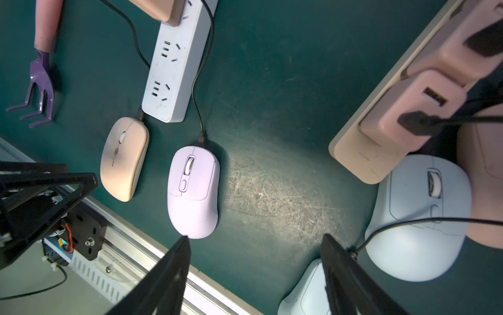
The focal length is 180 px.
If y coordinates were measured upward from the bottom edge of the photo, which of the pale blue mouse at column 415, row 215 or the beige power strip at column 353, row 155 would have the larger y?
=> the beige power strip
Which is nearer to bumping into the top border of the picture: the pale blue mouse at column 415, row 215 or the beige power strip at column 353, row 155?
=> the beige power strip
